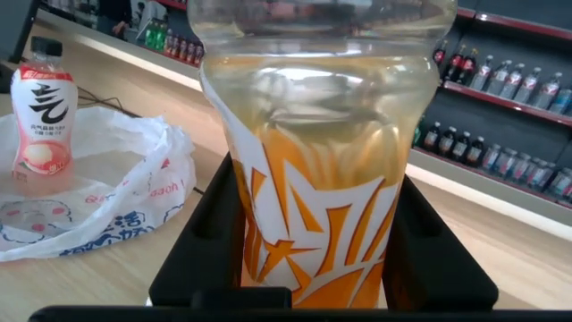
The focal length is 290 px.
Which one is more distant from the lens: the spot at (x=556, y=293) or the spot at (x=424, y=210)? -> The farther one is the spot at (x=556, y=293).
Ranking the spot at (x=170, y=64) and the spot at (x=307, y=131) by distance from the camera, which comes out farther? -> It would be the spot at (x=170, y=64).
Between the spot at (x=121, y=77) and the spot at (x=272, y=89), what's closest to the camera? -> The spot at (x=272, y=89) is closest.
